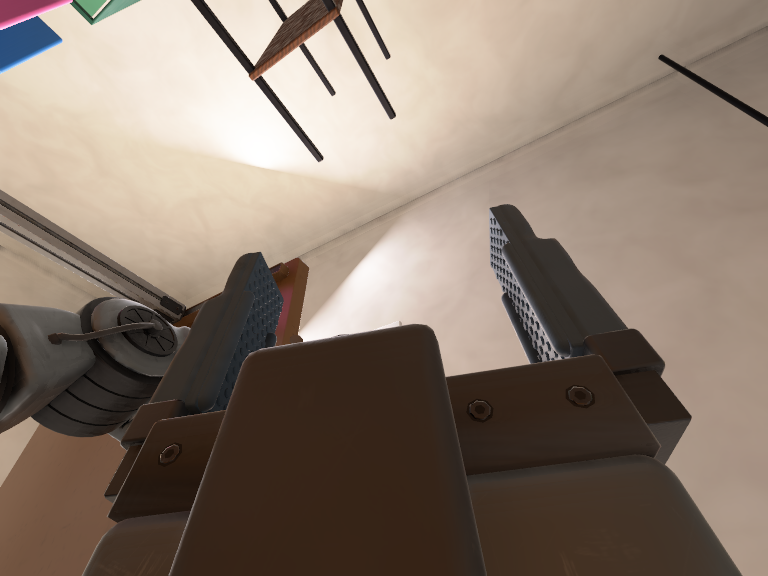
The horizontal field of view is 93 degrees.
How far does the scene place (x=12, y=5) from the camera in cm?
125.4

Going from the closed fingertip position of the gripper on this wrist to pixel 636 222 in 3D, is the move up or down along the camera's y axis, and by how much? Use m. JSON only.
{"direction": "up", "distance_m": 0.398}

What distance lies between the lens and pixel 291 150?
3315 millimetres

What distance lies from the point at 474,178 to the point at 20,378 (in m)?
3.504

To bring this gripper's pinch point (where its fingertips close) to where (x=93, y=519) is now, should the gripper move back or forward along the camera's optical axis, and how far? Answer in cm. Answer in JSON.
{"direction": "forward", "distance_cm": 37.7}

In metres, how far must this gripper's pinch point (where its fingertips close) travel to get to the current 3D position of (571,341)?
0.089

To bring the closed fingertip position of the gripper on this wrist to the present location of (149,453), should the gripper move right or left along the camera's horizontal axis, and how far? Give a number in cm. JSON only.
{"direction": "left", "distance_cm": 4.5}

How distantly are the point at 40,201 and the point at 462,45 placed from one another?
4.265m

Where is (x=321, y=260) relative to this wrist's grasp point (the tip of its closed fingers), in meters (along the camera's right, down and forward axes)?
(-0.679, -0.286, 3.810)

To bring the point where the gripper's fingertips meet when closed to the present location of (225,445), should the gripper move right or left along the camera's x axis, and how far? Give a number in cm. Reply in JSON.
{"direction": "left", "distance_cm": 1.8}

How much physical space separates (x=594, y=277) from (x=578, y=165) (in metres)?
1.097

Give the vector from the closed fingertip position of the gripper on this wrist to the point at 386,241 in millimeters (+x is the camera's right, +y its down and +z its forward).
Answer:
(27, -440, 3393)

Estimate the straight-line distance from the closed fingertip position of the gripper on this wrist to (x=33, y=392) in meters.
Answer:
0.309

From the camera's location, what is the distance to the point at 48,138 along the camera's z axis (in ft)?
10.483

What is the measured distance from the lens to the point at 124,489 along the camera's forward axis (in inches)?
2.68

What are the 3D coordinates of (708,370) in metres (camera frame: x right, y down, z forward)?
(1.488, 0.378, 1.670)

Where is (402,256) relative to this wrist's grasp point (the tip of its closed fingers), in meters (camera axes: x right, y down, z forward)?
(0.170, -0.271, 3.132)

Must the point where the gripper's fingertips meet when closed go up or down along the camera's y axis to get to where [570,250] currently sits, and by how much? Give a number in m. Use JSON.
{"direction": "up", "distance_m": 0.236}

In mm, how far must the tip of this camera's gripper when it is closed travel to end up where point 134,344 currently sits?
329

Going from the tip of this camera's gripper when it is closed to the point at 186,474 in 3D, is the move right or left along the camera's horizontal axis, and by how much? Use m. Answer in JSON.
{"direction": "left", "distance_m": 0.034}
